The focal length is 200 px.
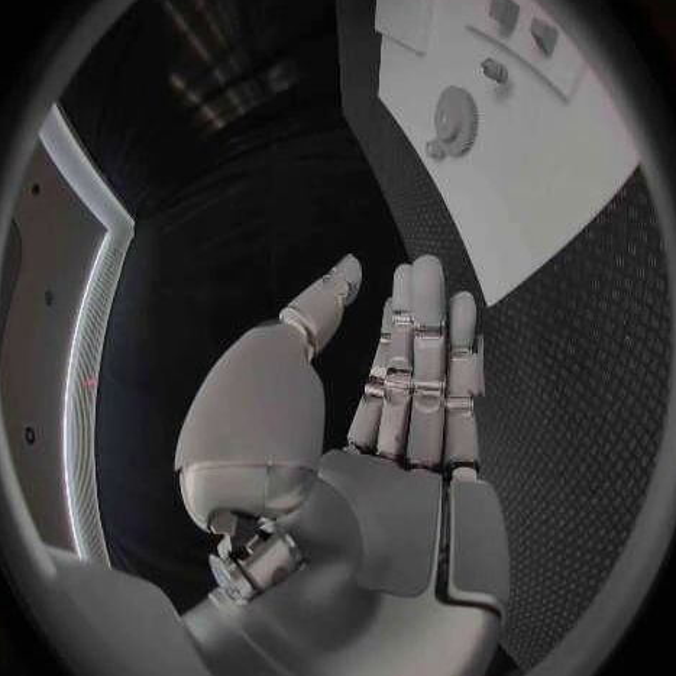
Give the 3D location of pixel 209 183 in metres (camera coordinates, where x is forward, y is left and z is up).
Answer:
(0.955, 0.821, 0.795)

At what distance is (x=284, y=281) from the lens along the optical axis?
69.9 centimetres

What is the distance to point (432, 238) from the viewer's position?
0.256 metres

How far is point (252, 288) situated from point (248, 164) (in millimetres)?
717

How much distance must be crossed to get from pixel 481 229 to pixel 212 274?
37.65 inches

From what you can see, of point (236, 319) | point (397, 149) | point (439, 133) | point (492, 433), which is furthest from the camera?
point (236, 319)

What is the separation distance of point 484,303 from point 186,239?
4.274 ft

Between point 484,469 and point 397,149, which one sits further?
point 397,149

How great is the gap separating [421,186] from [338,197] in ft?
1.919

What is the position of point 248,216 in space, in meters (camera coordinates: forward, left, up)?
(0.818, 0.427, 0.465)

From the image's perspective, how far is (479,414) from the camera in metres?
0.213

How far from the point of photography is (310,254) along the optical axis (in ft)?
2.307

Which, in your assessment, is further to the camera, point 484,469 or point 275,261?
point 275,261

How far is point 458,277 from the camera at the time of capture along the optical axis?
22.0cm

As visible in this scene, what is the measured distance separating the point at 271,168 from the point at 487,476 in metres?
1.224

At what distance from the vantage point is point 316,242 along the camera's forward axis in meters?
0.709

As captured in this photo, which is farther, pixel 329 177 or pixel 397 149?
pixel 329 177

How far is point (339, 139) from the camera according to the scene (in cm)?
83.0

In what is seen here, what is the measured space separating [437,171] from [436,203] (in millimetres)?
36

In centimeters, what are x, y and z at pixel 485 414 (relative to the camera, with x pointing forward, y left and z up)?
(20.1, -18.7, -7.7)

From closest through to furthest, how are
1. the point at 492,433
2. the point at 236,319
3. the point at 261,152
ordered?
the point at 492,433 < the point at 236,319 < the point at 261,152

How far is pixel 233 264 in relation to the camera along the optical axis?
766 millimetres

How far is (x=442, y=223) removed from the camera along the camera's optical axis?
223 mm
